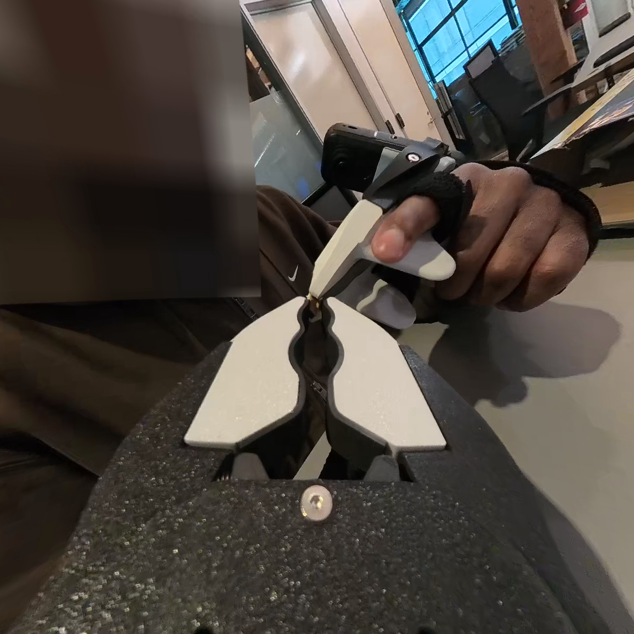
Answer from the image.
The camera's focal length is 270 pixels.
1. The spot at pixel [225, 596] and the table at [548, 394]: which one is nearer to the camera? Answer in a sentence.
Comparing how far the spot at pixel [225, 596] and the table at [548, 394] are from the camera, the nearer is the spot at pixel [225, 596].
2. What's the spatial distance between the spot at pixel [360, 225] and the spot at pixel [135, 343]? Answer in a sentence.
The spot at pixel [135, 343] lies at a distance from the spot at pixel [360, 225] of about 26 centimeters.
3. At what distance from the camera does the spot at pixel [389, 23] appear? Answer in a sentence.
From the lens, the spot at pixel [389, 23] is about 309 centimeters away.
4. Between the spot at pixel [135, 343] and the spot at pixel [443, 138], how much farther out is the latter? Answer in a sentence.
Seen from the camera, the spot at pixel [443, 138] lies further off than the spot at pixel [135, 343] by about 322 centimeters.
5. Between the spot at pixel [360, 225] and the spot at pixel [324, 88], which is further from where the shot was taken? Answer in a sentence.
Given the spot at pixel [324, 88] and the spot at pixel [360, 225], the farther one from the lens is the spot at pixel [324, 88].
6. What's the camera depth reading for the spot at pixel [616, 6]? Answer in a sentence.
The z-distance from the camera to the spot at pixel [616, 6] is 342 centimeters.
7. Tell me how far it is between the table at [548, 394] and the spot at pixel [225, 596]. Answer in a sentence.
The direct distance between the table at [548, 394] and the spot at pixel [225, 596] works out to 24 centimeters.
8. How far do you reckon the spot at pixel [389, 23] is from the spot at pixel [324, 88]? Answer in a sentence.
In the real scene, the spot at pixel [389, 23] and the spot at pixel [324, 88] are separated by 162 centimeters, point to point.
